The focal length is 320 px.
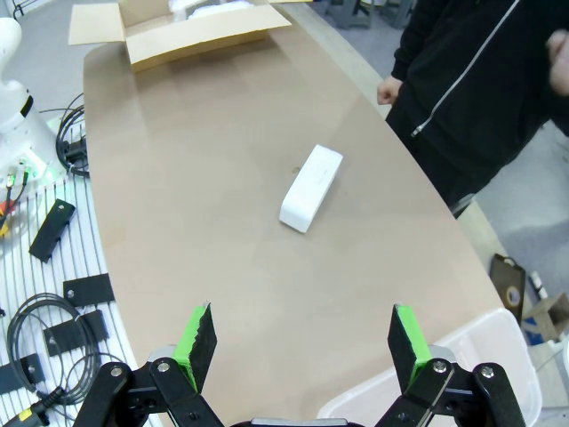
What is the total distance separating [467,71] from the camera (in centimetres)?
52.5

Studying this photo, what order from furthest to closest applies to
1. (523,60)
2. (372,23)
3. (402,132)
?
(372,23) → (402,132) → (523,60)

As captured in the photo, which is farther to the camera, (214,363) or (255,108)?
(255,108)

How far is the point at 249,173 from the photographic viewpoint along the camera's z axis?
55.5cm

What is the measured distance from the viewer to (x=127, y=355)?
53.3 centimetres

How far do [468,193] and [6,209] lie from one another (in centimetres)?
115.5

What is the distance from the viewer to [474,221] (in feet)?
5.444

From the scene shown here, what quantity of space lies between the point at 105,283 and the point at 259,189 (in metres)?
0.363

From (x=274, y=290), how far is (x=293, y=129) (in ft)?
1.030

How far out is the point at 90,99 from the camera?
1.996 ft

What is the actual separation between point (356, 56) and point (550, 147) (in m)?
1.979

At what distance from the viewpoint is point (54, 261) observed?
585 millimetres

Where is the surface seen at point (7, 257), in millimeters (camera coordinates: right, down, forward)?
(-664, 87, 568)

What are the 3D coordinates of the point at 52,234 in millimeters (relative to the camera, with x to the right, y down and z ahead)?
(-518, 30, 595)

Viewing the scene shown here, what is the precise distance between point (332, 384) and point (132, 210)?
41.9 cm

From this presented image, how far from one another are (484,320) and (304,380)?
0.266 m

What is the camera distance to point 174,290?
45.5 centimetres

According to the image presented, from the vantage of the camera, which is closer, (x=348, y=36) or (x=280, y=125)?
(x=280, y=125)

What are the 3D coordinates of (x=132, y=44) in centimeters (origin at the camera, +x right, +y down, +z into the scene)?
(-30.9, -35.8, 53.9)

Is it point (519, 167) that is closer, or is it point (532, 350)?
point (532, 350)

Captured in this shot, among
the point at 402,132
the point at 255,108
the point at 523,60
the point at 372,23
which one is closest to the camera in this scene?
the point at 523,60

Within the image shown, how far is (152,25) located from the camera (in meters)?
0.742

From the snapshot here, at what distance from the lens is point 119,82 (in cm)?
63.6
